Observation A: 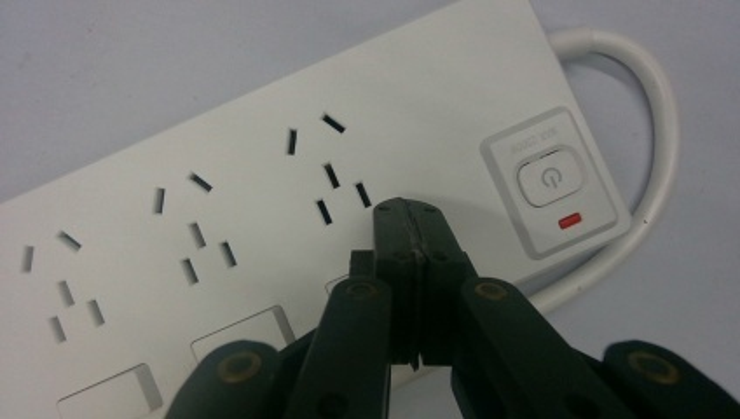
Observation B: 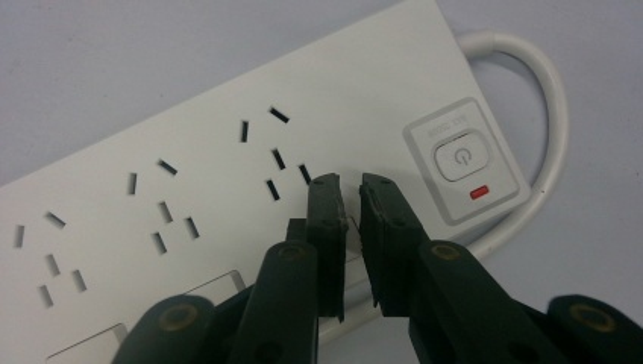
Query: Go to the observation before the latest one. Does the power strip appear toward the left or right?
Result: Left
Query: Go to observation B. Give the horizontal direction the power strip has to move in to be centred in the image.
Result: Right
